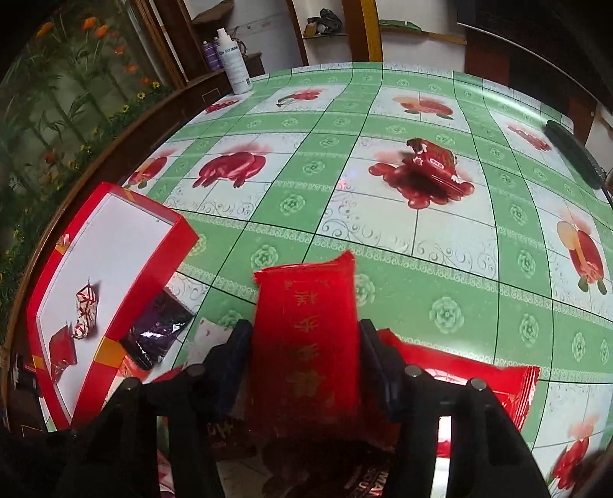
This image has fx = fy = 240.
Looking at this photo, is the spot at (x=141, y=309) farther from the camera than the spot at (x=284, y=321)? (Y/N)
Y
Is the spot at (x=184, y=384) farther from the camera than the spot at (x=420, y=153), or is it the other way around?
The spot at (x=420, y=153) is further away.
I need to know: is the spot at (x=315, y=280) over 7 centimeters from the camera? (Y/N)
Y
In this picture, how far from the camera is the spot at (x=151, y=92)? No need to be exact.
It's about 75 centimeters away.
